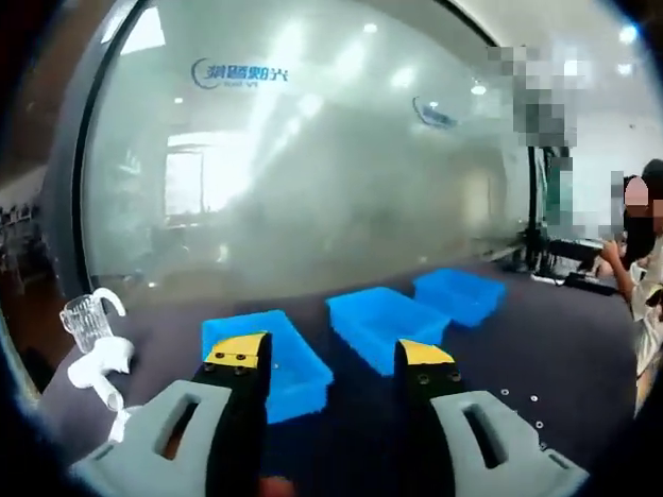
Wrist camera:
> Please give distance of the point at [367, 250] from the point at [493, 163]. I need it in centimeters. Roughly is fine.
That's roughly 87 centimeters.
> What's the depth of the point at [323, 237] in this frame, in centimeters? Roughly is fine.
Looks like 55 centimeters.
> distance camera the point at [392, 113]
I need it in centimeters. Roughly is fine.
56 centimeters or so.
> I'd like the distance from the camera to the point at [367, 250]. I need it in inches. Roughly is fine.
Approximately 24 inches.
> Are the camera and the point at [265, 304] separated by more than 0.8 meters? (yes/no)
no
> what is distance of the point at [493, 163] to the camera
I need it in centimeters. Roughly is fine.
Somewhere near 86 centimeters.
